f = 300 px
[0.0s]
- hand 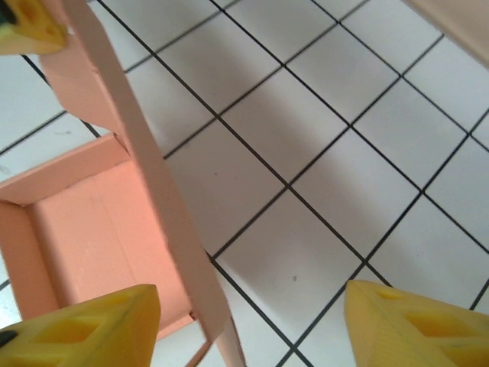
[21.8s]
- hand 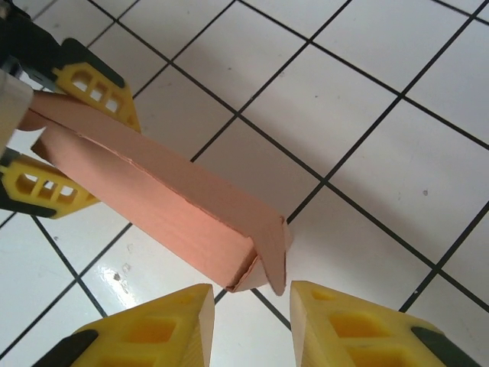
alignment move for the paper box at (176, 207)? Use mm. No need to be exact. 33 millimeters left and 2 millimeters up in the gripper's own frame.
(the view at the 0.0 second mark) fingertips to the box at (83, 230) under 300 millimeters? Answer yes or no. yes
